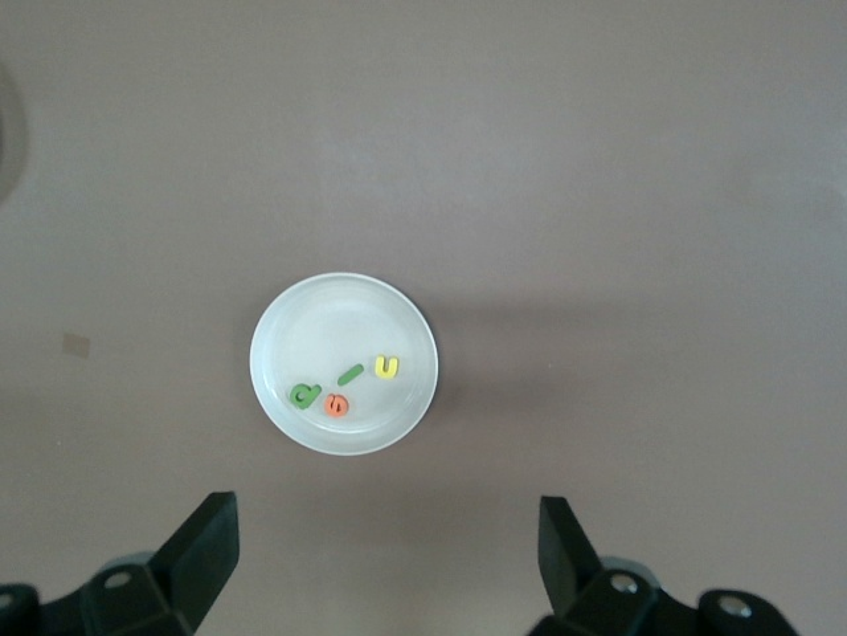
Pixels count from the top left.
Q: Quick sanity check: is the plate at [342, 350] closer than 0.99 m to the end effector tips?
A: yes
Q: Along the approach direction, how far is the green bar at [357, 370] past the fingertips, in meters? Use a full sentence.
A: Only counting the approach direction, the green bar at [357, 370] is forward of the fingertip plane by 0.394 m.
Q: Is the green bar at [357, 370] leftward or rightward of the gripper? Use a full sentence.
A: For alignment with the green bar at [357, 370], the direction of travel is left.
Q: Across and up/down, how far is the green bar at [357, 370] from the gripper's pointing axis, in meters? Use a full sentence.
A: The sideways and vertical offset from the gripper's axis to the green bar at [357, 370] is 0.060 m to the left and 0.041 m down.
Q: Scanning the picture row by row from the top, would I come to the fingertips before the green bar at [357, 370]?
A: No.
